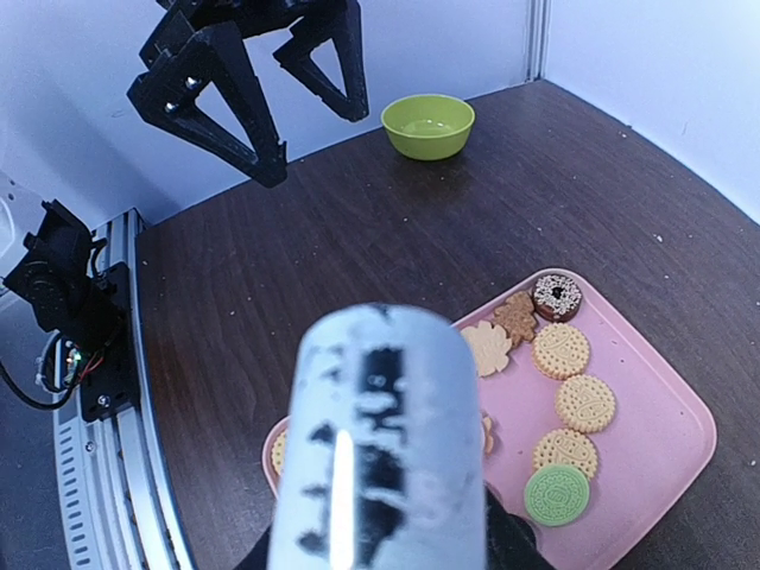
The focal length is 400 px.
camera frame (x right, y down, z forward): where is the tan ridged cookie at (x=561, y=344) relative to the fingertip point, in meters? (0.137, -0.005, 0.203)
